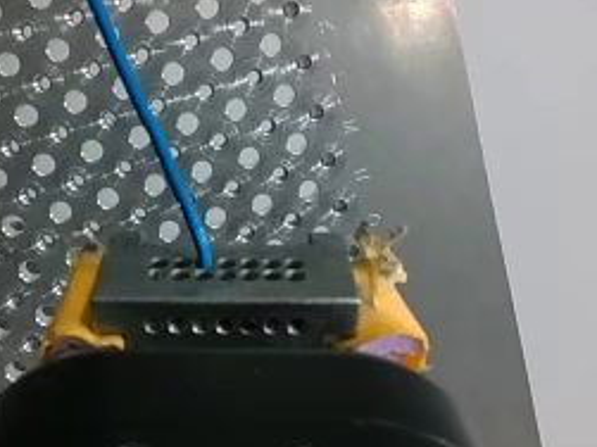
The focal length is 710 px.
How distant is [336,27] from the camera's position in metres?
0.284

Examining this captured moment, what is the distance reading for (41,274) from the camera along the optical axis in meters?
0.286

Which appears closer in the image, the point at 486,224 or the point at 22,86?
the point at 22,86

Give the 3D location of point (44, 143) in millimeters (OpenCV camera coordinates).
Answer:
(-101, -32, 276)

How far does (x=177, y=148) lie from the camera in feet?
0.935

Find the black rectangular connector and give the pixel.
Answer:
[215, 286]

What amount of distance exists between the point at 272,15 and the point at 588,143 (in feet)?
0.475

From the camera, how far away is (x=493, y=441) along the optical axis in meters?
0.333

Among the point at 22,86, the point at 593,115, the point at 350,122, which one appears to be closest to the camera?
the point at 22,86

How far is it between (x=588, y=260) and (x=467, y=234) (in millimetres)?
59

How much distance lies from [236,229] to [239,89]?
0.057 metres

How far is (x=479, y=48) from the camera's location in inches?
11.87

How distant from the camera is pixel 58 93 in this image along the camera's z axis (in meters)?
0.273

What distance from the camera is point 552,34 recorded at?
305 millimetres

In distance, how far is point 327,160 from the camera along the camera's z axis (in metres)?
0.296

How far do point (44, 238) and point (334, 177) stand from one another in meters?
0.122

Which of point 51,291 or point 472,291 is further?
point 472,291

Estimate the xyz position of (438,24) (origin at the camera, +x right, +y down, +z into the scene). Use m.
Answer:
(0.055, -0.078, 0.290)
